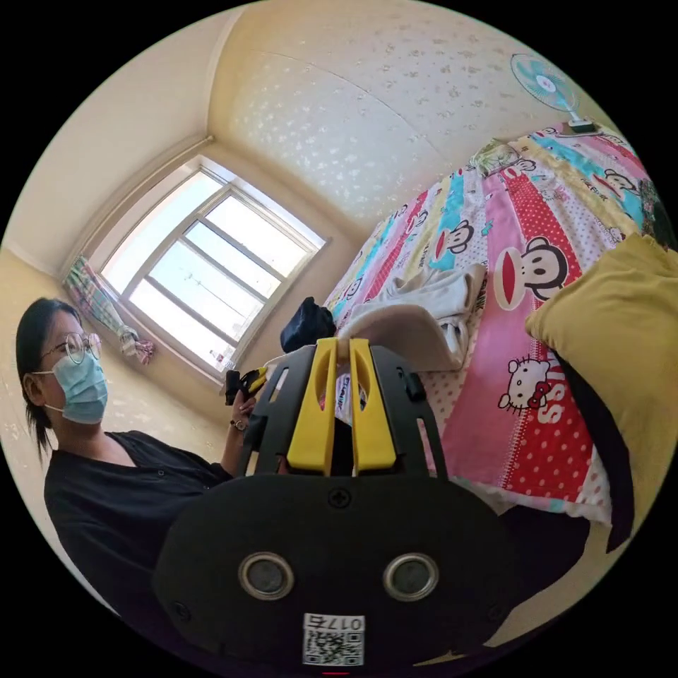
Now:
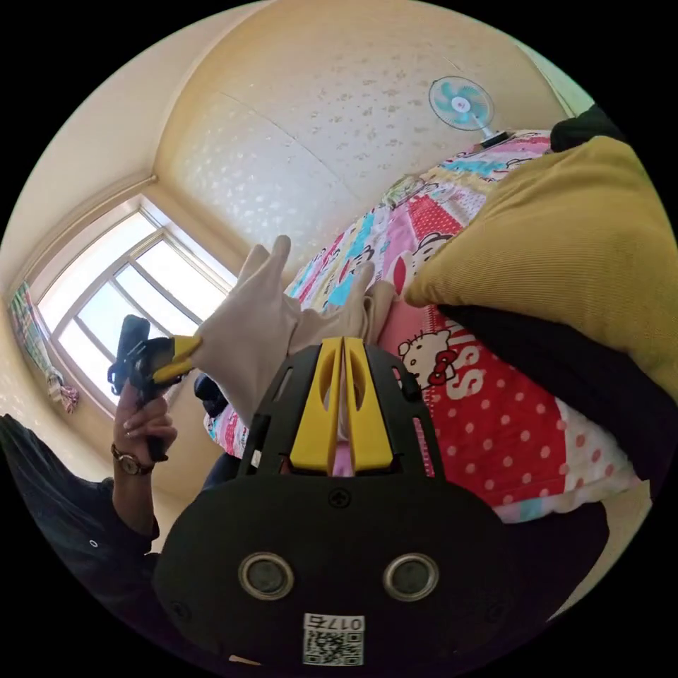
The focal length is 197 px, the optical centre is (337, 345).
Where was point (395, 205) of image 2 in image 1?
[488, 174]
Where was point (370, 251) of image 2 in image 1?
[469, 229]
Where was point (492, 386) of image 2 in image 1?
[564, 421]
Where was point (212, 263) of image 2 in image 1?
[285, 216]
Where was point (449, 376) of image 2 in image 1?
[542, 404]
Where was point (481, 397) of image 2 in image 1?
[556, 427]
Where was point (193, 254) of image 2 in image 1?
[265, 208]
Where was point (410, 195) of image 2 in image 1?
[504, 166]
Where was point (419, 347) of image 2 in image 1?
[525, 370]
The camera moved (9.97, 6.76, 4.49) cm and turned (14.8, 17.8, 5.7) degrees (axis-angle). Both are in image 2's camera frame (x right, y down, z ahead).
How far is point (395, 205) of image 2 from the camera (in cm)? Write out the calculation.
Match in image 1: (488, 174)
Lens distortion: too large to triangulate
Depth by eye ≈ 88.5 cm
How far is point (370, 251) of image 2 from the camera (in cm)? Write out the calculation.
Match in image 1: (469, 229)
Lens distortion: too large to triangulate
Depth by eye ≈ 62.3 cm
